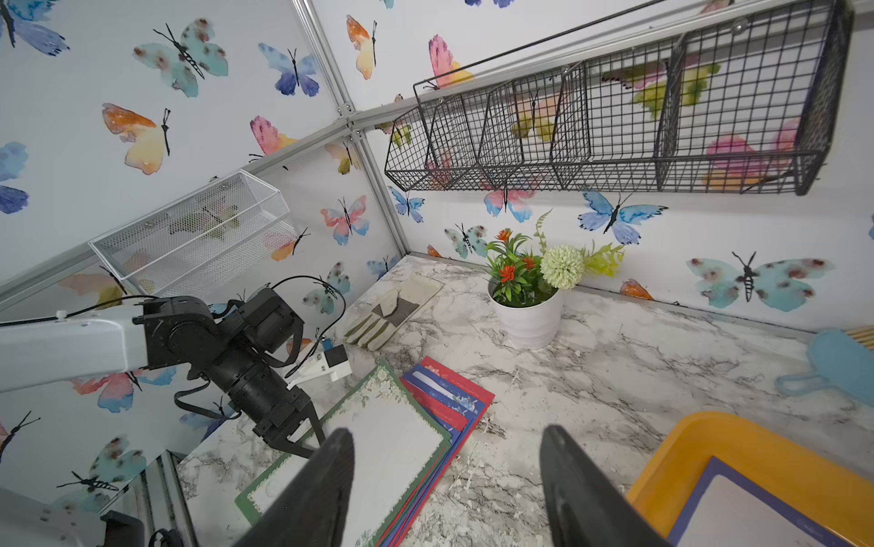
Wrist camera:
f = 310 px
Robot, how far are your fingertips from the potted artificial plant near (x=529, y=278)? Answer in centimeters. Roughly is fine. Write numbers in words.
forty-three centimetres

